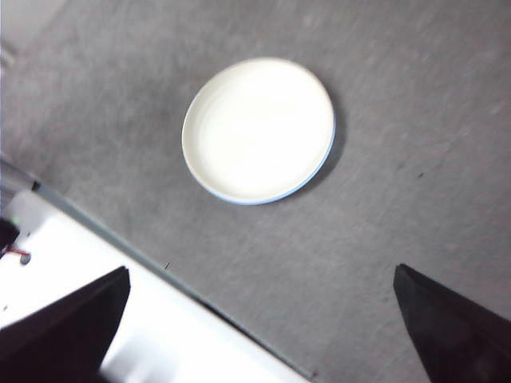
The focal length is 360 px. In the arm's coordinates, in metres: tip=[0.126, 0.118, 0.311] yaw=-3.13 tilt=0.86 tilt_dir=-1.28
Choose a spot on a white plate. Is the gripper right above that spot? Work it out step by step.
White plate: at (259, 124)
Where the gripper would land: (348, 335)
Error right in the picture: about -0.090 m
Error up in the picture: about 0.270 m
Picture right, in the arm's axes = (cos(yaw), sin(yaw)) = (cos(-3.13), sin(-3.13)) = (-1.000, -0.012)
Picture up, in the arm's axes = (-sin(yaw), cos(yaw)) = (0.012, -1.000)
Move = error right * picture right + error up * picture up = -0.090 * (-1.000, -0.012) + 0.270 * (0.012, -1.000) = (0.093, -0.269) m
New position = tip + move = (0.126, 0.118) + (0.093, -0.269) = (0.219, -0.151) m
Distance to move = sqrt(0.093^2 + (-0.269)^2) = 0.285 m
Lined up (within 0.02 m)? 0.285 >= 0.02, so no
